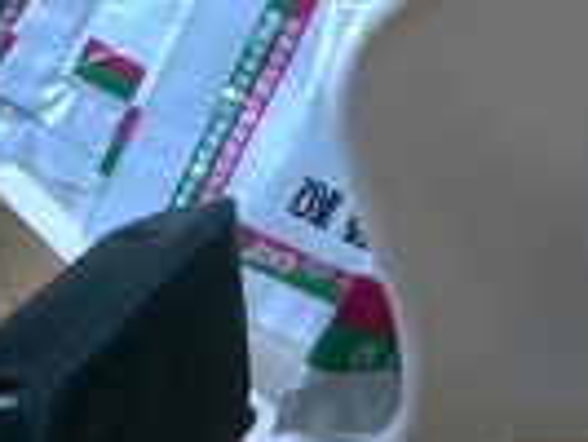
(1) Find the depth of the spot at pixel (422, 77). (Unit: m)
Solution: 0.094 metres
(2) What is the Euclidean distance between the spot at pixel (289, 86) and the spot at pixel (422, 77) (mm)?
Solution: 60 millimetres
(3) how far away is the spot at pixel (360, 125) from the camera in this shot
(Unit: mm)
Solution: 94 millimetres
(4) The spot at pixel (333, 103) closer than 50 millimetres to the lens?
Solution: no
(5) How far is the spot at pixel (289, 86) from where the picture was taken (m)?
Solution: 0.152 metres
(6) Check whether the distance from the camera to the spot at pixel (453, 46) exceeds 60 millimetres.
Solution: yes
